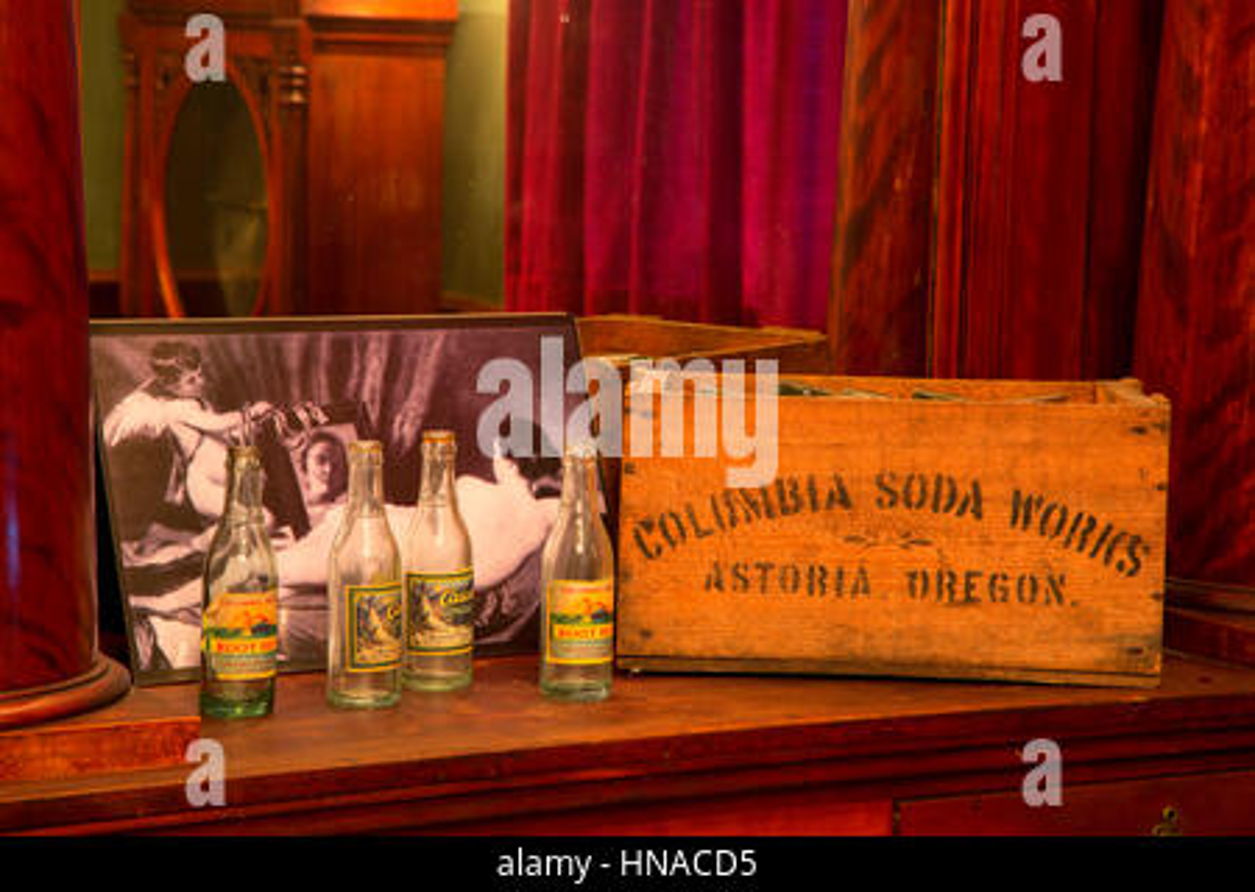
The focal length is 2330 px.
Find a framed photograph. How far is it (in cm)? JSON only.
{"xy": [310, 466], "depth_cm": 196.5}
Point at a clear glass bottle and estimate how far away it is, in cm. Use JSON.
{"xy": [241, 600], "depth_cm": 179.4}
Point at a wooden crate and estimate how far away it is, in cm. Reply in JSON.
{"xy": [907, 533], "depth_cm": 193.6}
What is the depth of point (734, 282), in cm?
271.1
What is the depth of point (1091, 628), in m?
1.938
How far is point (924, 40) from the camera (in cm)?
233.6
